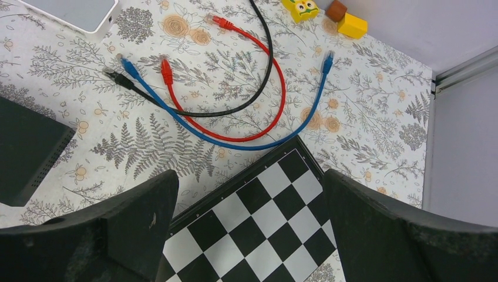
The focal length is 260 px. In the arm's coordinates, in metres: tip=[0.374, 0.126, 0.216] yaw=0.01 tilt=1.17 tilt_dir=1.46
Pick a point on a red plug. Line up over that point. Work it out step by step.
Red plug: at (167, 73)
Going straight down, the gripper lands at: (211, 196)
Error right in the picture ≈ -0.068 m
Error up in the picture ≈ 0.173 m
Picture right, in the arm's axes = (cos(yaw), sin(yaw)) = (cos(0.01), sin(0.01)) = (1.000, 0.010)
Picture up, in the arm's axes = (-sin(yaw), cos(yaw)) = (-0.010, 1.000)
Move = error right × picture right + error up × picture up = -0.068 × (1.000, 0.010) + 0.173 × (-0.010, 1.000) = (-0.070, 0.172) m
New position = tip + move = (0.374, 0.126) + (-0.070, 0.172) = (0.304, 0.298) m
Distance to move = √((-0.070)² + 0.172²) = 0.186 m
Lined up to begin with (within 0.02 m)? 0.186 ≥ 0.02, so no
